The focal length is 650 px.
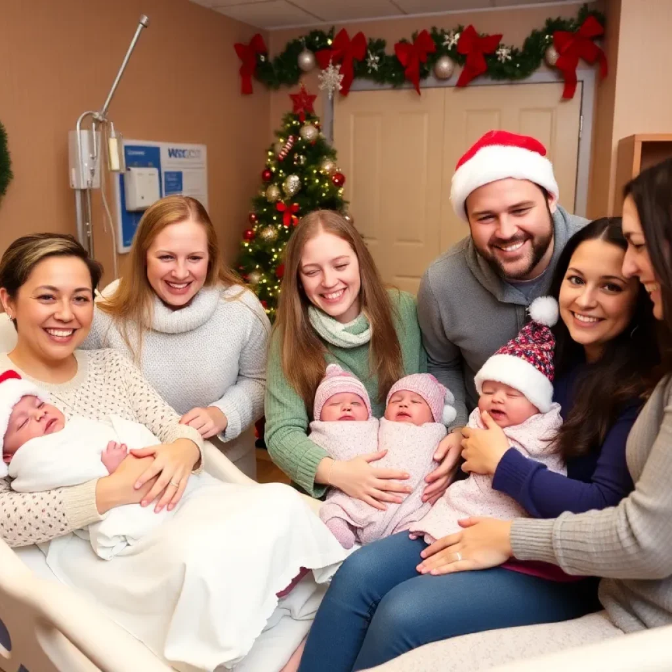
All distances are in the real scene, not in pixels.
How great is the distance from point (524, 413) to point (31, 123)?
264cm

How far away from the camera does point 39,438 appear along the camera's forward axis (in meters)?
1.39

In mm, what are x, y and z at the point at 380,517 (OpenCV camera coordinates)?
(102, 416, 1501)

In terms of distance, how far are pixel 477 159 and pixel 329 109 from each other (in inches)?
124

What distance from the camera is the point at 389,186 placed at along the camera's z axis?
465 centimetres

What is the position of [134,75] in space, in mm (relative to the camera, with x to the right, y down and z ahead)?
(-1103, -1430, 3588)

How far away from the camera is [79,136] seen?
2.96m

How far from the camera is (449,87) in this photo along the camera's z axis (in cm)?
430

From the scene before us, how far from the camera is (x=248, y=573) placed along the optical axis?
3.96ft

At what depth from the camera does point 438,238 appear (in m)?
4.57

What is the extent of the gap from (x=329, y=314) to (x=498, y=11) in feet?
10.3

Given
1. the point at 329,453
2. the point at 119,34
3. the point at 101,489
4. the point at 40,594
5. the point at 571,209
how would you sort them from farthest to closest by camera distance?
1. the point at 571,209
2. the point at 119,34
3. the point at 329,453
4. the point at 101,489
5. the point at 40,594

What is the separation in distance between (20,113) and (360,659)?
2754 millimetres

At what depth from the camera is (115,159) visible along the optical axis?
9.84ft

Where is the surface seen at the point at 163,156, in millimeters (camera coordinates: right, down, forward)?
(-1004, -1042, 3799)

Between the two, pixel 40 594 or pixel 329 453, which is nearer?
pixel 40 594

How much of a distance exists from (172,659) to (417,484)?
0.67 m

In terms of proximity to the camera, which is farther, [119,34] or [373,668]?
[119,34]

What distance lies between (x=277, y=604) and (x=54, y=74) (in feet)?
9.10

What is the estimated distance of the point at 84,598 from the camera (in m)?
1.29

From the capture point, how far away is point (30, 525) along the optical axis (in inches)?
52.2

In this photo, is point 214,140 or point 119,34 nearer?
point 119,34

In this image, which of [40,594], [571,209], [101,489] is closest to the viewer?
[40,594]
